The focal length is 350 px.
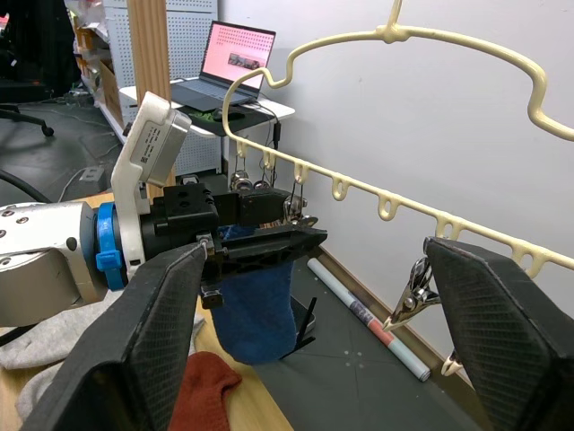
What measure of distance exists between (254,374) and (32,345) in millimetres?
229

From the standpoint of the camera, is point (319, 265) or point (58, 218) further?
point (319, 265)

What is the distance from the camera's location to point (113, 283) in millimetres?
183

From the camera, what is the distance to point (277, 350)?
32.3 cm

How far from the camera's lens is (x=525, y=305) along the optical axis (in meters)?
0.067

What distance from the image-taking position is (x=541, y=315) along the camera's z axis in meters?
0.065

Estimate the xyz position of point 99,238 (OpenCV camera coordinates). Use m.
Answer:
(-0.098, 0.013, 0.181)

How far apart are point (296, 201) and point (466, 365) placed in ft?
0.548

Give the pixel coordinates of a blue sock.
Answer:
(258, 306)

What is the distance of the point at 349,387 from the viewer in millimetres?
1046

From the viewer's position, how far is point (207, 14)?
151.3 cm

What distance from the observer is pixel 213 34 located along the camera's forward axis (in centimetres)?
130.8

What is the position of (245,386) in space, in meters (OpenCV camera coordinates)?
(-0.044, 0.176, 0.358)

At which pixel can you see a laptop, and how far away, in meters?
(235, 58), 1.253 meters

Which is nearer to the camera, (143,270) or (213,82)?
(143,270)

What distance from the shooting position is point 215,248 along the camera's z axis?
19.3 cm

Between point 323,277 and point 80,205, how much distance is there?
4.087ft

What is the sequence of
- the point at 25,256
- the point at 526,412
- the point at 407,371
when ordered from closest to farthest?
1. the point at 526,412
2. the point at 25,256
3. the point at 407,371

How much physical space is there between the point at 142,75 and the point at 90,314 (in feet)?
0.961
